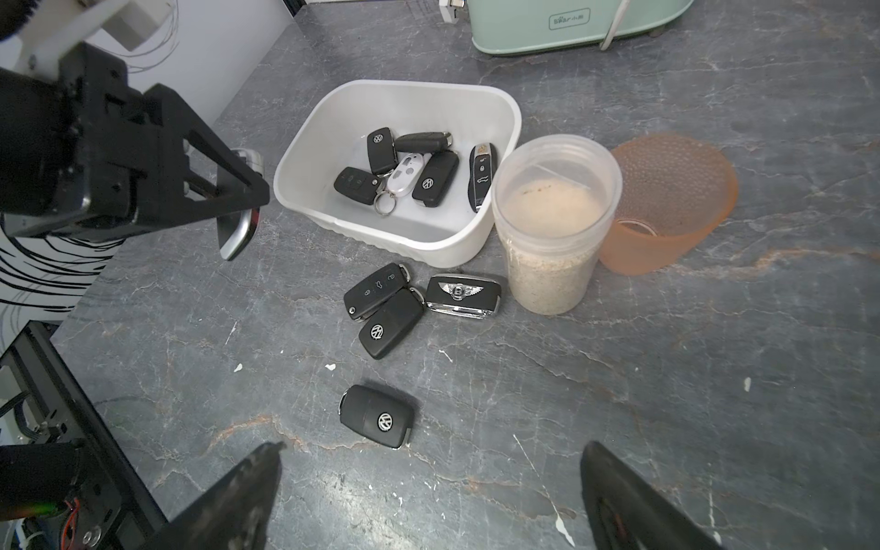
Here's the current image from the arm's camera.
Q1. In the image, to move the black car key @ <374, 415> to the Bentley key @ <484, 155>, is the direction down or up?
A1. Up

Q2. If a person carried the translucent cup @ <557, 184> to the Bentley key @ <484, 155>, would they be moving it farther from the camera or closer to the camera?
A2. Farther

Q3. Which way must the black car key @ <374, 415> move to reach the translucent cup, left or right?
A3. Right

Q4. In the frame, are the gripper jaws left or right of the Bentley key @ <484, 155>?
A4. Left

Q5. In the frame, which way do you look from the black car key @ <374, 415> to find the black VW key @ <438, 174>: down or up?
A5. Up

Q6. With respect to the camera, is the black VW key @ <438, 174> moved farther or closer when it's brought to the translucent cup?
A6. Closer

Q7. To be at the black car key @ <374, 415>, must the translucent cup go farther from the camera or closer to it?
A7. Farther

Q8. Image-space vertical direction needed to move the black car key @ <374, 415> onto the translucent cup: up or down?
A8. Up

